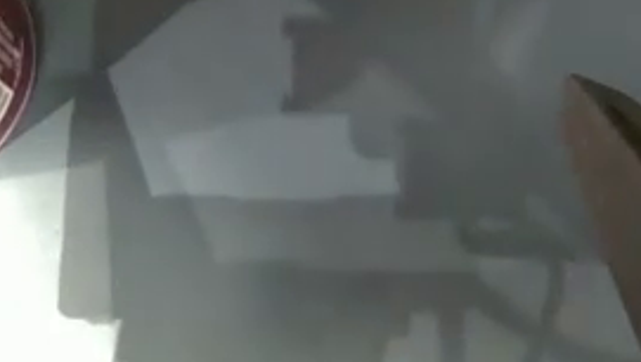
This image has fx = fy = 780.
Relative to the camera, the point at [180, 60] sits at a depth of 20.3 cm.
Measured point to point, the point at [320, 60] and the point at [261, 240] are 5.1 cm apart.
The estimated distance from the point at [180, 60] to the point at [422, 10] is 6.9 cm.
